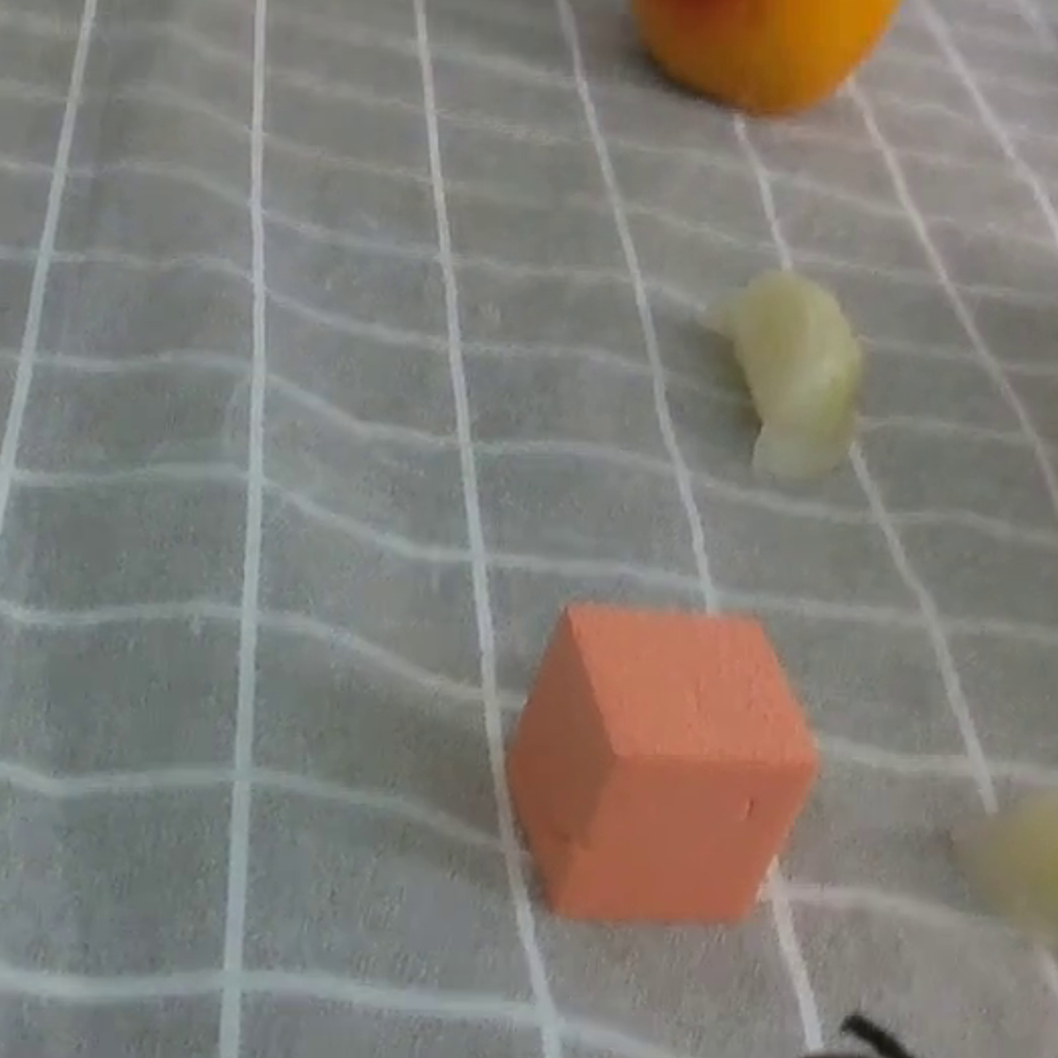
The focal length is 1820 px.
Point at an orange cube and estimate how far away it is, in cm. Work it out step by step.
Position in the image: (663, 762)
Endpoints: (647, 921), (674, 613)
Span in the image = sqrt((674 - 647)**2 + (921 - 613)**2) = 309 px
Real span ~ 5.1 cm
Depth = focal length * real span / span in the image = 1820 * 5.1 / 309 = 30.0 cm
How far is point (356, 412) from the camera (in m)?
0.388
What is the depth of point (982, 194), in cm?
54.7
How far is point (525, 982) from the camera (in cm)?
28.1
